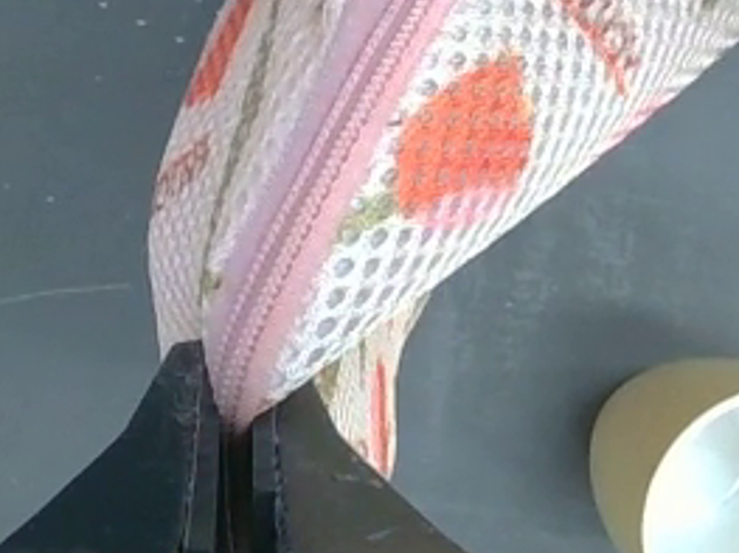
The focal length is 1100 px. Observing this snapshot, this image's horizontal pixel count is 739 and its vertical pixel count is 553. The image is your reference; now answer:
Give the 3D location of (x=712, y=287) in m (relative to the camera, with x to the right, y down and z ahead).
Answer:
(0.120, 0.004, 0.405)

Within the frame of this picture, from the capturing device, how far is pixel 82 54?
38.5 cm

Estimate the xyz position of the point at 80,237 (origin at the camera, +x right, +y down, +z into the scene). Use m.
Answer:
(-0.105, -0.014, 0.389)

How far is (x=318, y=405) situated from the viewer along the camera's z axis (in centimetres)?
11.7

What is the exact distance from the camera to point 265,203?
116 millimetres

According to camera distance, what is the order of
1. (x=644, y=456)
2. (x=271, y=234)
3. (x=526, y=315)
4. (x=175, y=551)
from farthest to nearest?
(x=526, y=315), (x=644, y=456), (x=271, y=234), (x=175, y=551)

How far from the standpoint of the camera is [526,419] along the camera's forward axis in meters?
0.404

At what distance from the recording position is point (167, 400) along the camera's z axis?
0.387ft

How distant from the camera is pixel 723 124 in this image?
40.1 centimetres

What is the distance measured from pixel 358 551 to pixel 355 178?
0.046m

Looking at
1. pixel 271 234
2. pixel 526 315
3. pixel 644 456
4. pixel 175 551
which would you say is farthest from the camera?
pixel 526 315

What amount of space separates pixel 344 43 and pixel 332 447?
4.4 cm

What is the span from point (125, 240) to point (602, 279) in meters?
0.171

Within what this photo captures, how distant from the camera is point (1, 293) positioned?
1.276 feet

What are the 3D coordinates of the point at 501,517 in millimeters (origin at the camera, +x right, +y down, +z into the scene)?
(46, 86, 405)

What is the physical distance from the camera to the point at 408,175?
0.389 ft

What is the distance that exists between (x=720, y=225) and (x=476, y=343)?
0.095 m

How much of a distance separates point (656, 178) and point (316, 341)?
1.000ft

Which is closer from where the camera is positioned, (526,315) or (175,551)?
(175,551)

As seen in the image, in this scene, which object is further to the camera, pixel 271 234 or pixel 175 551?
pixel 271 234

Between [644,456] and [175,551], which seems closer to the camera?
[175,551]

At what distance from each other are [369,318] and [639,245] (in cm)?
29.6

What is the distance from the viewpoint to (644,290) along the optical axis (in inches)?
15.87
